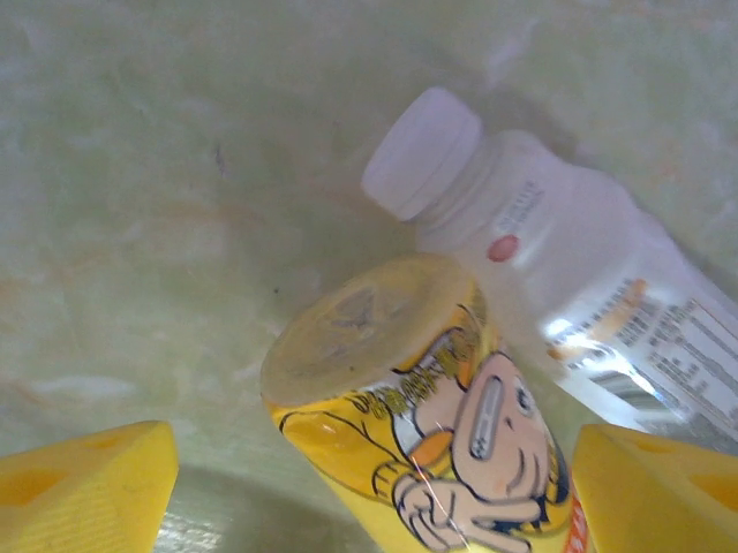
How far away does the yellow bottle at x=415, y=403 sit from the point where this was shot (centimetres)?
9.8 cm
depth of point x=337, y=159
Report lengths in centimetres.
17.1 cm
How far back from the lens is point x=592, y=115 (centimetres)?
20.6 cm
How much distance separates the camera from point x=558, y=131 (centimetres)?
20.1 cm
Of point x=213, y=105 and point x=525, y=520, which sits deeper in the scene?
point x=213, y=105
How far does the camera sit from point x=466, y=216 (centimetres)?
13.1 cm
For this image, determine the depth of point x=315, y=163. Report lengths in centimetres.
16.9 cm
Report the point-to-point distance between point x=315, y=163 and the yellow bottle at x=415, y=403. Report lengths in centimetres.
10.4 cm
